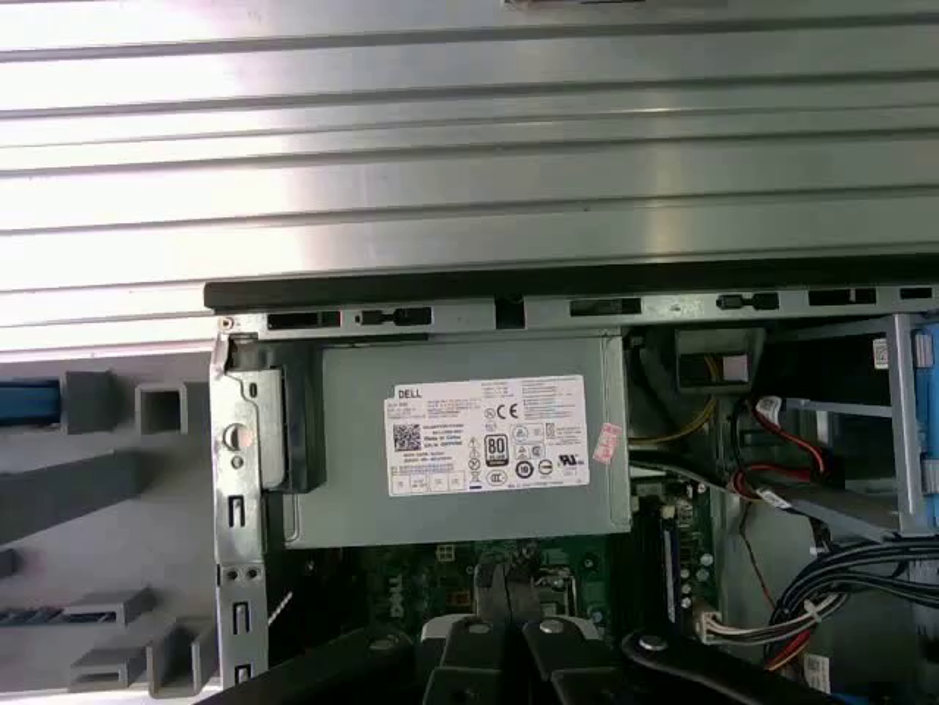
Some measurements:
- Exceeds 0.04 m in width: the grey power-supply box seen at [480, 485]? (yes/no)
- yes
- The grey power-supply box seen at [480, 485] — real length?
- 0.114 m
